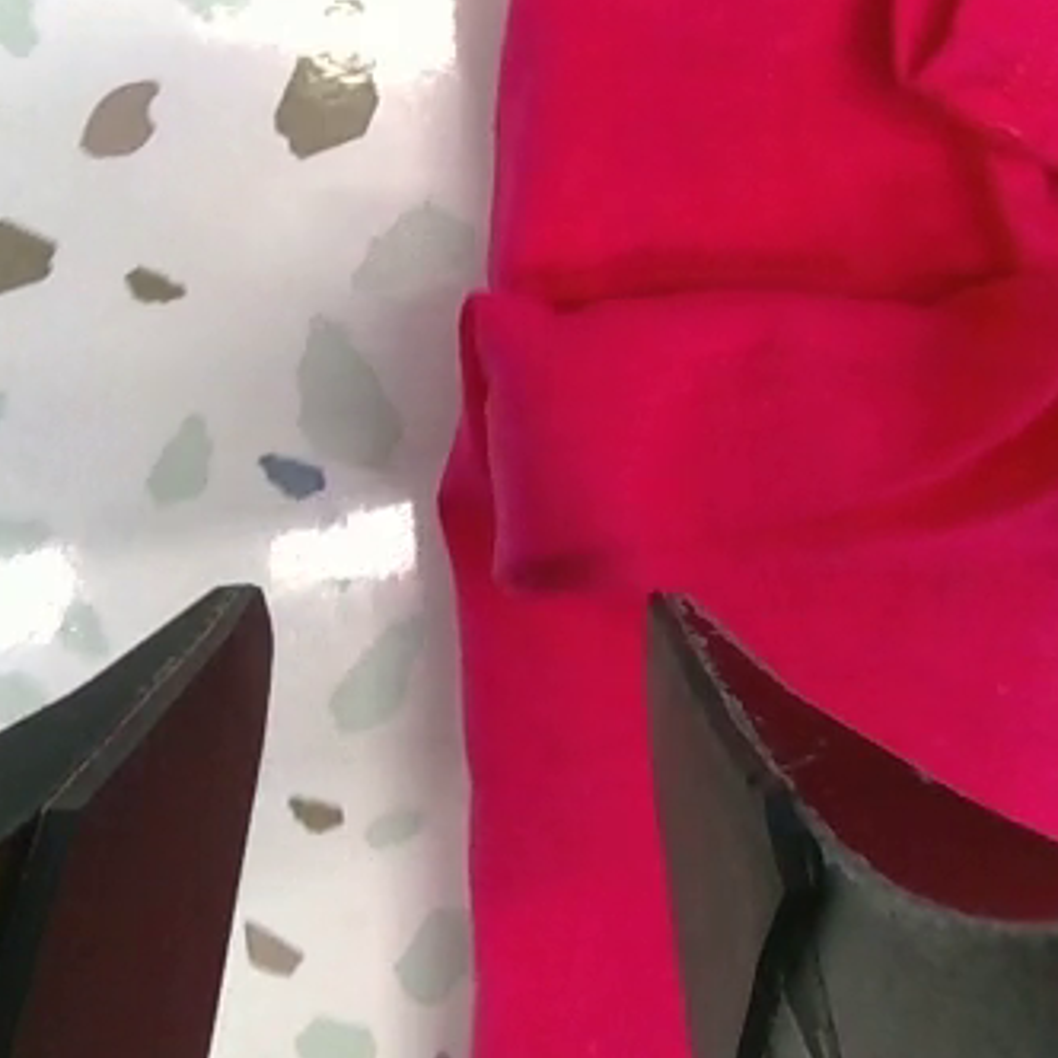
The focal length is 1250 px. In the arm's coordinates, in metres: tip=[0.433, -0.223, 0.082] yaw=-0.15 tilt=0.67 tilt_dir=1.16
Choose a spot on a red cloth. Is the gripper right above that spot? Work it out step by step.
Red cloth: at (1005, 180)
Spot straight below the gripper: (390, 483)
Offset right in the image ≈ 0.101 m
Offset up in the image ≈ 0.051 m
Image right, in the arm's axes = (cos(yaw), sin(yaw)) = (cos(-0.15), sin(-0.15)) = (0.989, -0.149)
Image up, in the arm's axes = (-sin(yaw), cos(yaw)) = (0.149, 0.989)
Move = offset right · image right + offset up · image up = 0.101 · (0.989, -0.149) + 0.051 · (0.149, 0.989) = (0.107, 0.035) m
Goal = tip + move = (0.433, -0.223) + (0.107, 0.035) = (0.540, -0.188) m
Length of the move = √(0.107² + 0.035²) = 0.113 m
Lined up (within 0.02 m)? 0.113 ≥ 0.02, so no
